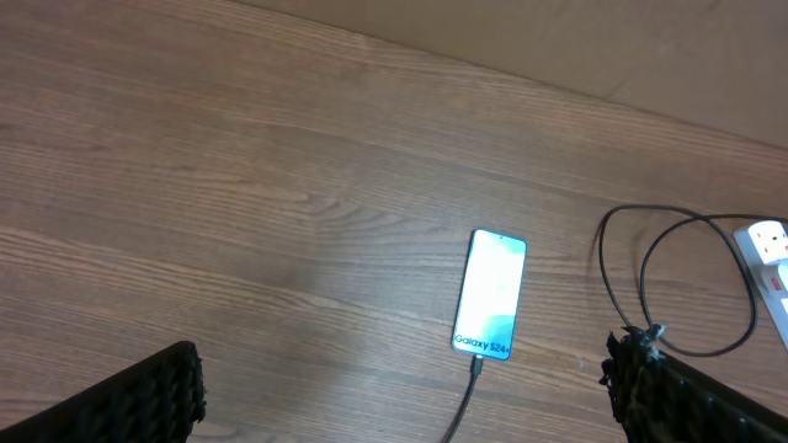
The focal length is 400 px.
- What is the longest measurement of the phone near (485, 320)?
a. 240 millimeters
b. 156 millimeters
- b.
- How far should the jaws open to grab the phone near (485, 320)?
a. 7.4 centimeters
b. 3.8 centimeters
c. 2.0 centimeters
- a.
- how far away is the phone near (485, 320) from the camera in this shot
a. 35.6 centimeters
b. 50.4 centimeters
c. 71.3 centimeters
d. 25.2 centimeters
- b.
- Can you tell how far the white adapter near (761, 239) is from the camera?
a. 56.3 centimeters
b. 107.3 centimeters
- a.
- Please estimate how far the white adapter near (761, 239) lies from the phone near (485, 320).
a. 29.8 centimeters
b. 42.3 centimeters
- b.
